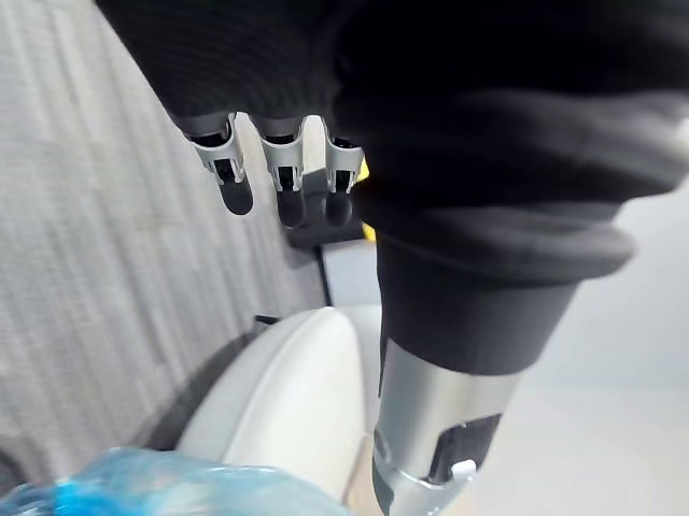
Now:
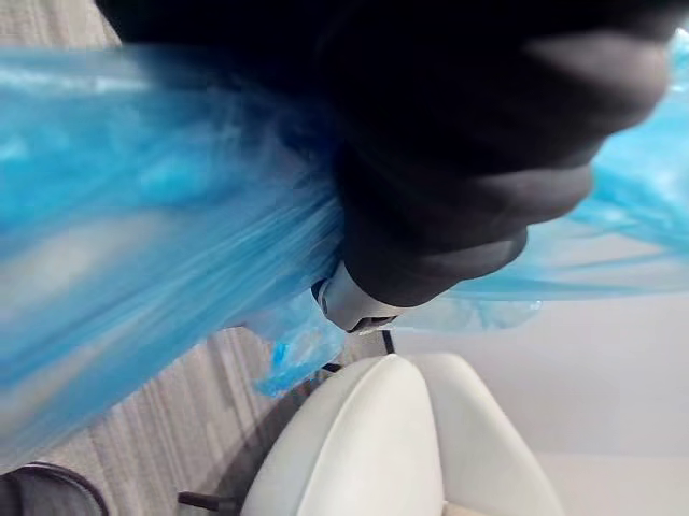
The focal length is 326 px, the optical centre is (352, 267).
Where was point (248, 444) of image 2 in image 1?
[180, 397]
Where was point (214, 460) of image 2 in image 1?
[145, 414]
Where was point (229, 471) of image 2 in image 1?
[161, 423]
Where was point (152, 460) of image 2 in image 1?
[75, 419]
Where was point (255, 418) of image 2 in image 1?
[189, 373]
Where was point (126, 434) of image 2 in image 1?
[43, 395]
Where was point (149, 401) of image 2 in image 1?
[67, 361]
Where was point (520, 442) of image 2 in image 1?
hidden
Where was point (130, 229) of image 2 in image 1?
out of view
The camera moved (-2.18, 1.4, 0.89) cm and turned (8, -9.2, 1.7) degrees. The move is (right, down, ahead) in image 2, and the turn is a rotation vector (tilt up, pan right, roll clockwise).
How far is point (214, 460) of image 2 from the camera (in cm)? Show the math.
In image 1: (145, 414)
Lens distortion: small
Without the rotation = (145, 414) rotated by (-8, 9.2, -1.7) degrees = (205, 463)
Parallax in x = 205 - 214 = -9 px, too small to triangulate
Estimated depth ≈ 74.7 cm
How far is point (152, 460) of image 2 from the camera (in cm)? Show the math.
In image 1: (75, 419)
Lens distortion: small
Without the rotation = (75, 419) rotated by (-8, 9.2, -1.7) degrees = (144, 464)
Parallax in x = 144 - 152 = -8 px, too small to triangulate
Estimated depth ≈ 63.3 cm
